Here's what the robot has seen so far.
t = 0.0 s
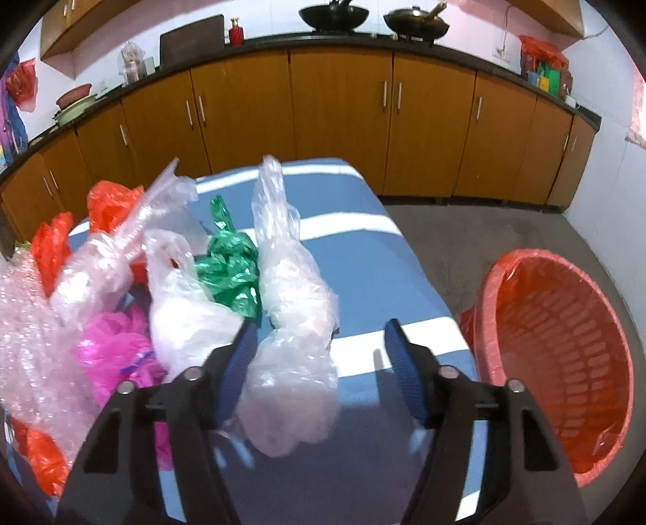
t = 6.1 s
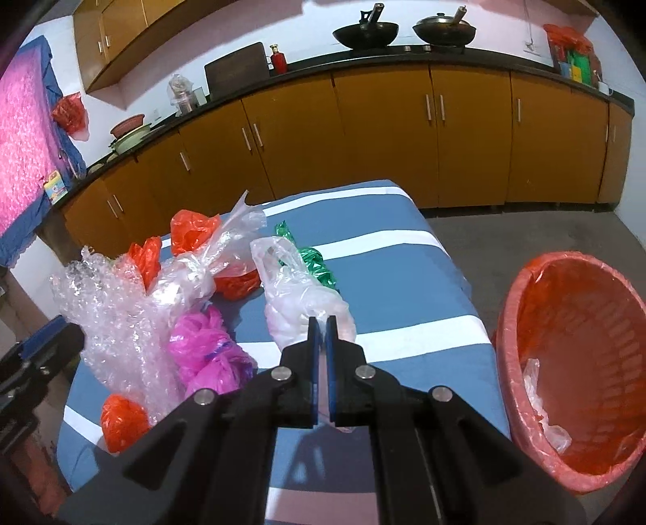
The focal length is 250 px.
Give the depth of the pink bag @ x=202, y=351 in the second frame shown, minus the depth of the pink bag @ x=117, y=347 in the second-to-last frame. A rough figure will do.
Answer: 61 mm.
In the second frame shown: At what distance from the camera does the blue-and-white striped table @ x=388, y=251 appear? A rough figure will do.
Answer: 267 mm.
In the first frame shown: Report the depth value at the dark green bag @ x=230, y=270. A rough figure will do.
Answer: 171 mm.
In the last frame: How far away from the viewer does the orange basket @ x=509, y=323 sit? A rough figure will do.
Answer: 163 mm.
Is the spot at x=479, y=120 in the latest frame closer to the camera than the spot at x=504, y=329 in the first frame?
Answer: No.
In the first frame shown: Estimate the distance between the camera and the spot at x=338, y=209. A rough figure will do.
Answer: 260 mm.
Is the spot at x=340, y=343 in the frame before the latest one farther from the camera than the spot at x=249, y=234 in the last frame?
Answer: No.
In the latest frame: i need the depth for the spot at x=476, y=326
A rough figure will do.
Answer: 175 mm.
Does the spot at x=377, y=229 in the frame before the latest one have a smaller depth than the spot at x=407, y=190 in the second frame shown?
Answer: Yes.
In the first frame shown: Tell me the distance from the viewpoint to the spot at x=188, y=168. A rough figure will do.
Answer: 925 mm.
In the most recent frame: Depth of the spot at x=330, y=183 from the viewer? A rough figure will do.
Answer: 1051 mm.
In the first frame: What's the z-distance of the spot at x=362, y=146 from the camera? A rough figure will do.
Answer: 918 mm.
